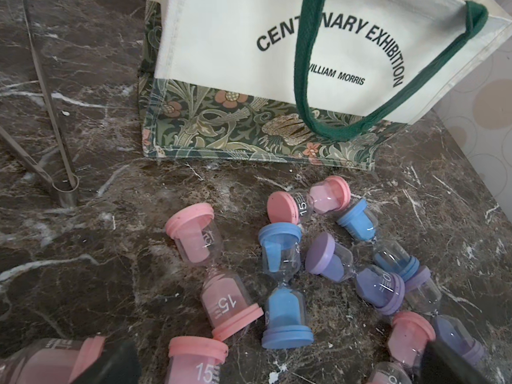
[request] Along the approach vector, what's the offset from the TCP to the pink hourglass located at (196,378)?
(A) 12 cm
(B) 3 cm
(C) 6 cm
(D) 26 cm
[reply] C
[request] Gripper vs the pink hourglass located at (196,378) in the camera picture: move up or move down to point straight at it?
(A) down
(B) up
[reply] A
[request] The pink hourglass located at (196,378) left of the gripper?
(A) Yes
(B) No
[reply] A
